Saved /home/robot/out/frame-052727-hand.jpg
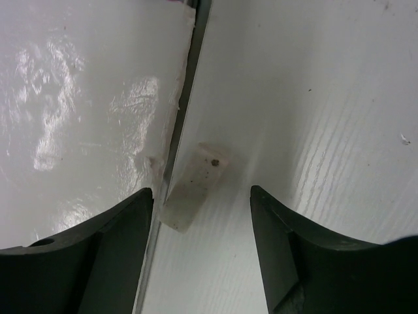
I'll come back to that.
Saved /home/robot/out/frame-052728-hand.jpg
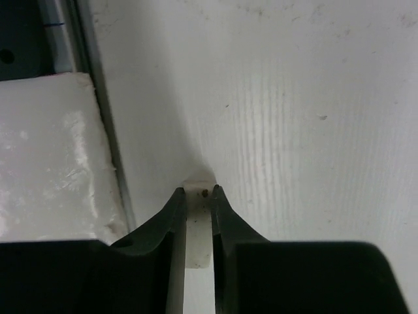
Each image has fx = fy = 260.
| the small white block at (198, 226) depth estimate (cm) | 14.6 |
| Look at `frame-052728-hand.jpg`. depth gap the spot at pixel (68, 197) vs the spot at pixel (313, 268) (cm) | 11.2 |
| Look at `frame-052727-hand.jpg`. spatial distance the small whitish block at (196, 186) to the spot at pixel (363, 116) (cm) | 9.6 |
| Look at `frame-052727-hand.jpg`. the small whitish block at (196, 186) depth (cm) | 14.9 |
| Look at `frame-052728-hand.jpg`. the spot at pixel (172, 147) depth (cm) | 14.2 |
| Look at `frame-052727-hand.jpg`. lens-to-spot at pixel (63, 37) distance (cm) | 14.5 |
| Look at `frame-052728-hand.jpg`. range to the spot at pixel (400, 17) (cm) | 13.1 |
